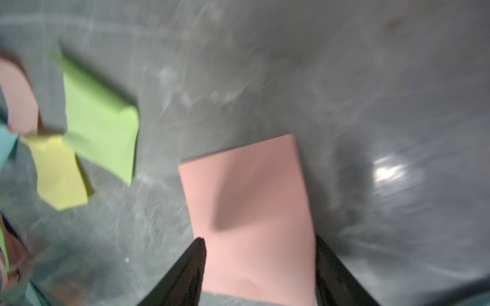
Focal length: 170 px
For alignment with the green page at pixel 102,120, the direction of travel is left.
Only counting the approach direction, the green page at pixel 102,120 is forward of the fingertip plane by 59mm.
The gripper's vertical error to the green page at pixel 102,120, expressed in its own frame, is 49mm up.
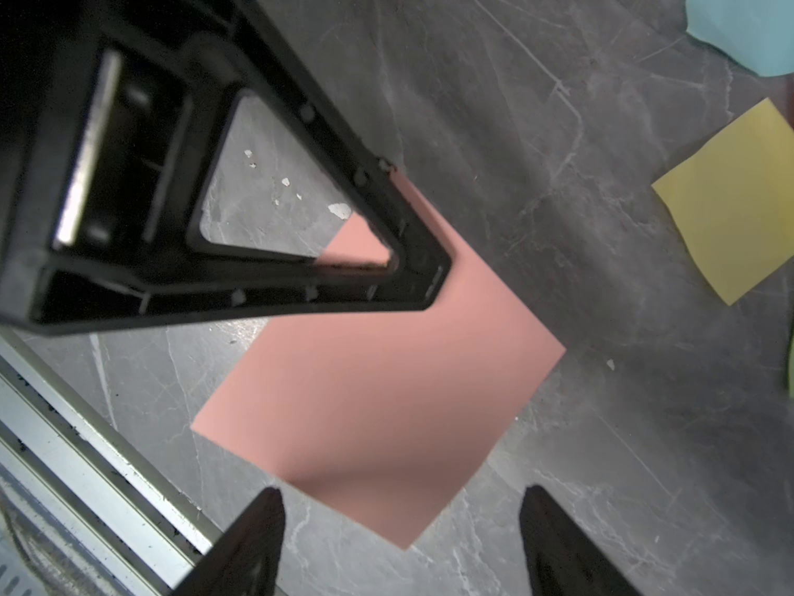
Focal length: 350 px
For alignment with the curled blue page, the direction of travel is right.
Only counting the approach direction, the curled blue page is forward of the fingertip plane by 164mm.
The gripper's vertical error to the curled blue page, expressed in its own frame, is 126mm up.
